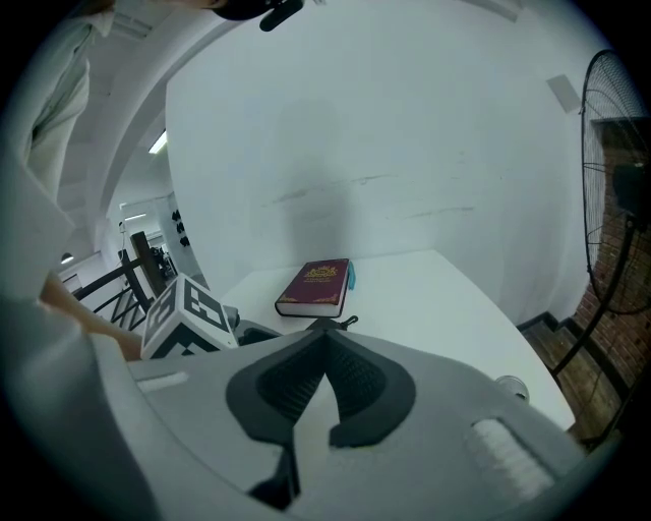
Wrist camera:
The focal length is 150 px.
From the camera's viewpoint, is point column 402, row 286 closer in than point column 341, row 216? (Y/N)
Y
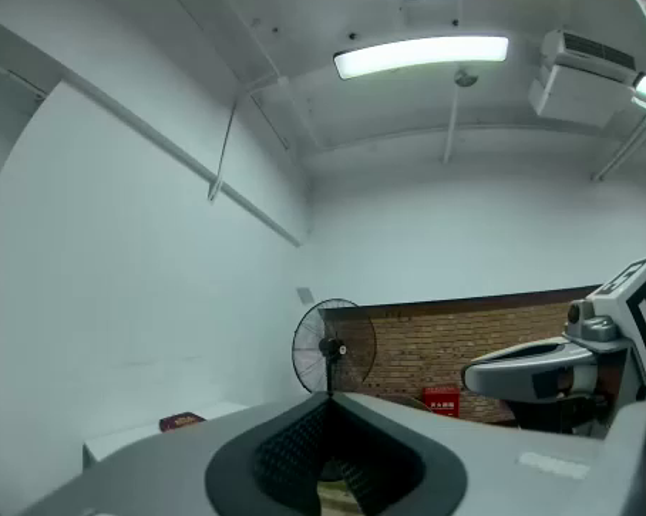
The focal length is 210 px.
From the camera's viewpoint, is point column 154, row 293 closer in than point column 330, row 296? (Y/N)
Y
